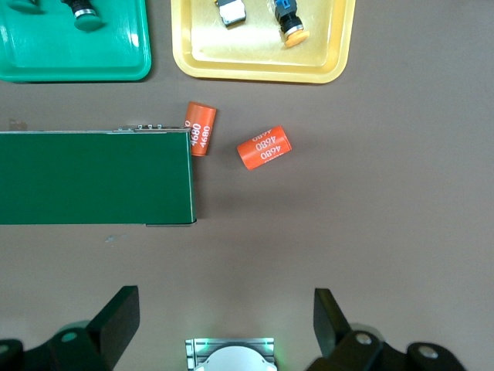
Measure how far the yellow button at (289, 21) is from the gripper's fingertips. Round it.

About 41 cm

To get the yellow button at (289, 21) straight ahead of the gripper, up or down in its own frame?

Up

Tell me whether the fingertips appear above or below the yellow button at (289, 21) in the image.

Below

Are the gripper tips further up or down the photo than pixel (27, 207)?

Down

